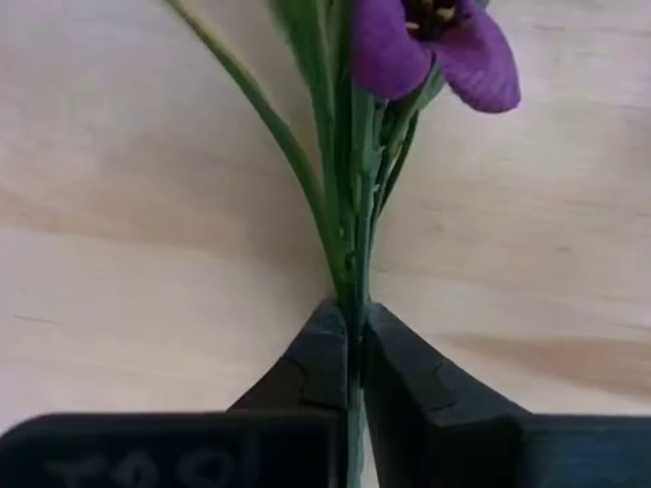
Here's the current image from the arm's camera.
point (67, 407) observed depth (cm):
11.4
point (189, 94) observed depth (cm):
8.1
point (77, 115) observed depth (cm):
8.3
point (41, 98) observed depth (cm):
8.2
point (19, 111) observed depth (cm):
8.3
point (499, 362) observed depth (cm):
10.2
